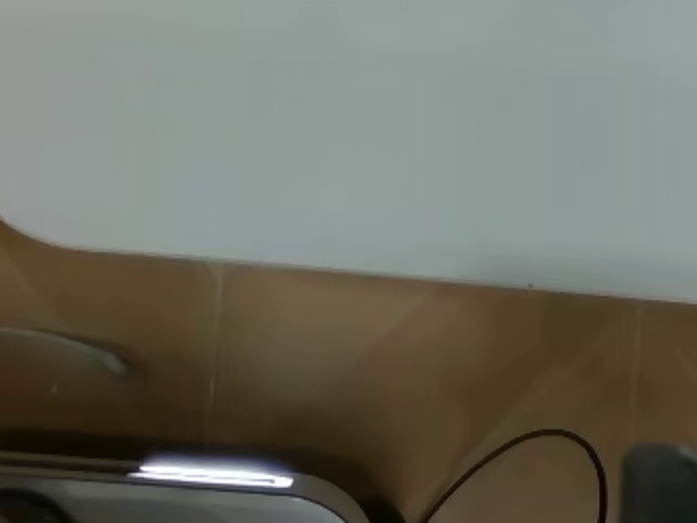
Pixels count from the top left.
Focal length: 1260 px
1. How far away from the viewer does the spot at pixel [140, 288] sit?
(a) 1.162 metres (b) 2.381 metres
a
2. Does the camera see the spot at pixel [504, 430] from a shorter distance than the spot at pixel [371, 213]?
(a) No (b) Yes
a
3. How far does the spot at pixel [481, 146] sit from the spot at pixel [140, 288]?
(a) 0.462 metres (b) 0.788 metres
b
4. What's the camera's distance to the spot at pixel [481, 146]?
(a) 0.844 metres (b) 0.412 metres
b
